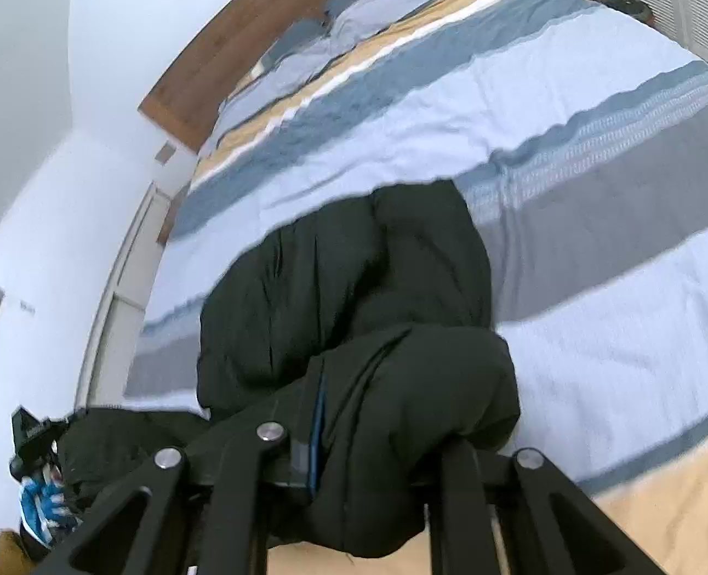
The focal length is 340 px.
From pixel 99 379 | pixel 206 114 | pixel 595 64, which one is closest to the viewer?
pixel 595 64

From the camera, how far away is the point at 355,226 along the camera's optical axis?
403 millimetres

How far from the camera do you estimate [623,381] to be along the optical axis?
0.217m

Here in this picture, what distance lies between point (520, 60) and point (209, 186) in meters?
1.106

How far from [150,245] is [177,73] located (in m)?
0.996

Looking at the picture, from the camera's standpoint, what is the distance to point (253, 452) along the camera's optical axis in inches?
2.94

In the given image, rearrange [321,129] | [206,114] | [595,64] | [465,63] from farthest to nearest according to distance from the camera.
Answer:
1. [206,114]
2. [321,129]
3. [465,63]
4. [595,64]

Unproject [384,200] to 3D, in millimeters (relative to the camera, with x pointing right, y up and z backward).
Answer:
(40, 111, -425)

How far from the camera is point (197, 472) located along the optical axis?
2.74 inches

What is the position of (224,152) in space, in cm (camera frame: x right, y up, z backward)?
(-54.1, 56.0, -126.7)

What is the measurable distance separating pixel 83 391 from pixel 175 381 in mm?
977

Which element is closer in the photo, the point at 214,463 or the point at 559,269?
the point at 214,463

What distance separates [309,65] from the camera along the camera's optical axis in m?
1.088

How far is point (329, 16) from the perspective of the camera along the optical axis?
1073 mm

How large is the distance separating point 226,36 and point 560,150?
150.9 cm

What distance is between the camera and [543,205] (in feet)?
1.184

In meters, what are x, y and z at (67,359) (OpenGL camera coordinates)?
(-1.312, -0.345, -1.120)

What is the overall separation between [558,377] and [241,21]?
1670 millimetres

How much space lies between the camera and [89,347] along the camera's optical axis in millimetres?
1244

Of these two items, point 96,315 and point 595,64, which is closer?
point 595,64

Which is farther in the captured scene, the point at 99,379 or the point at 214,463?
the point at 99,379

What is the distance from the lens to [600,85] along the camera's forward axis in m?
0.356

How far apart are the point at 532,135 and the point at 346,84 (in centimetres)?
66.5
